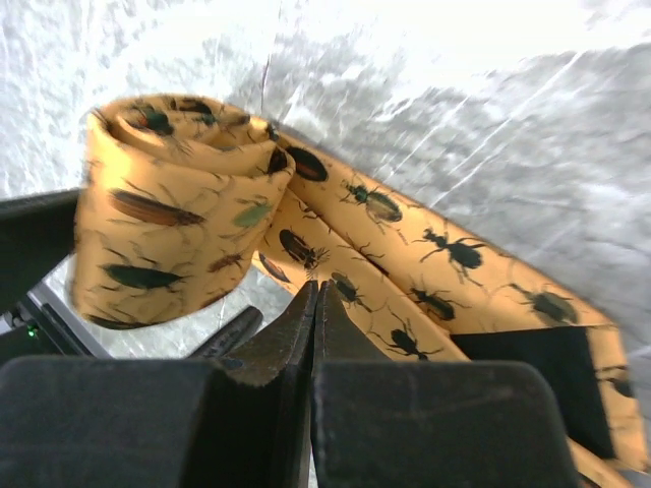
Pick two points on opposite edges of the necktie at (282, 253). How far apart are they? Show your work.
Actual span: about 17.4 cm
Endpoints: (86, 190), (625, 363)
Span in the image = sqrt((625 - 86)^2 + (363 - 190)^2) = 566 px
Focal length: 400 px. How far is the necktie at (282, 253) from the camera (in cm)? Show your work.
Distance from the camera = focal length * actual span / span in the image = 400 * 17.4 / 566 = 12.3 cm
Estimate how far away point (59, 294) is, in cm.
40.5
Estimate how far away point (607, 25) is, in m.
0.103
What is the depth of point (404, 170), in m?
0.147
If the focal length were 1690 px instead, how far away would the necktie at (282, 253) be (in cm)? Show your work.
Distance from the camera = focal length * actual span / span in the image = 1690 * 17.4 / 566 = 52.0 cm
